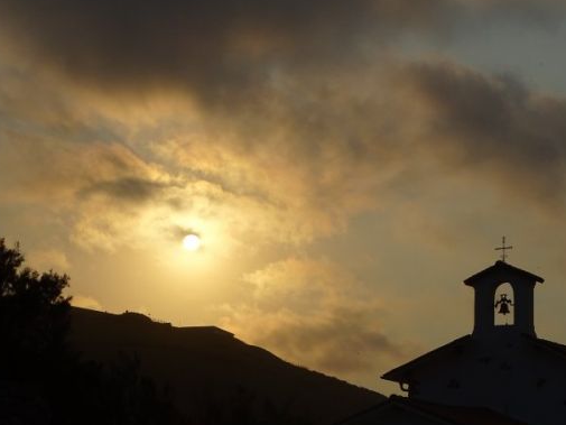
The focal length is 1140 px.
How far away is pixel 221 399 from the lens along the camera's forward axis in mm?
47779

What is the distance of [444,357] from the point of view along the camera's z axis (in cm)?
4483

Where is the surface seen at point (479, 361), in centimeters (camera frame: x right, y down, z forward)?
(748, 568, 4377)

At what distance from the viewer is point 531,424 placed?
42.0 m

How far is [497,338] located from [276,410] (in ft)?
37.6

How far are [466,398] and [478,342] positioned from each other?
218 centimetres

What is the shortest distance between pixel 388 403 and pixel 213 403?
932 centimetres

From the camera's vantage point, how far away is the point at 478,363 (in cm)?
4380

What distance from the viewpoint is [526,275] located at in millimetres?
42770

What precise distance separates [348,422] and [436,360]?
659 centimetres

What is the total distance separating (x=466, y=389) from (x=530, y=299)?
4.23 m

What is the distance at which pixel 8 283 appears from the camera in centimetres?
5326

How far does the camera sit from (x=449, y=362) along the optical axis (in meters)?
44.7

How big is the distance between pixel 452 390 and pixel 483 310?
3.41 meters

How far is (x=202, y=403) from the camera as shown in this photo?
5258 centimetres

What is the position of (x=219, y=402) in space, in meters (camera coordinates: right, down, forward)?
(-2.65, 7.85, 47.37)

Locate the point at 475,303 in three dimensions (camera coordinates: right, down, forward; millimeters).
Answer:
(7369, 3470, 43868)

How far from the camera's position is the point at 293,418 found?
50.6 m
